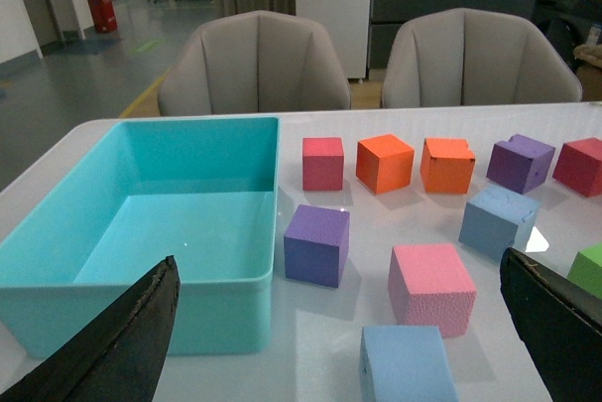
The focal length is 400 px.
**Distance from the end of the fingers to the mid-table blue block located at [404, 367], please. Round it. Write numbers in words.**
twenty-two centimetres

